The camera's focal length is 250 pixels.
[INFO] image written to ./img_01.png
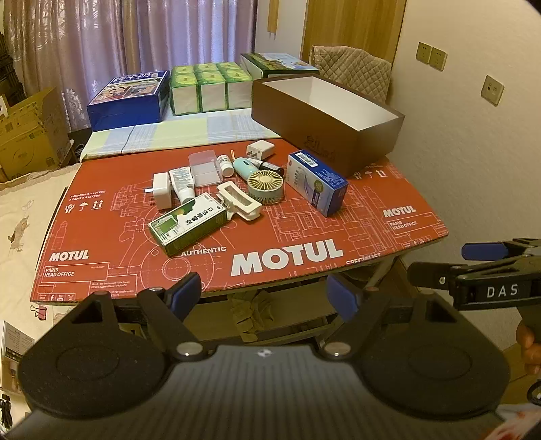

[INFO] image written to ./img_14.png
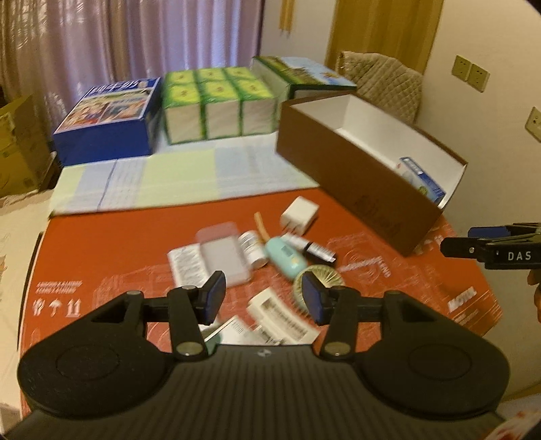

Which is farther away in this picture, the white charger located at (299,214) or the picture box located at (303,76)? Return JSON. {"result": "picture box"}
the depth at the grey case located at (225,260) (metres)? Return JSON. {"result_m": 0.336}
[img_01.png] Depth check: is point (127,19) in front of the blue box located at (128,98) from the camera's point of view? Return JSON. {"result": false}
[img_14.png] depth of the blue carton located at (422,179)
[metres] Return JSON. {"result_m": 0.411}
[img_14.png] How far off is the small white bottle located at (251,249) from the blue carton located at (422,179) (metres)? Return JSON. {"result_m": 0.347}
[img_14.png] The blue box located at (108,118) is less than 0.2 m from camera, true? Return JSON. {"result": false}
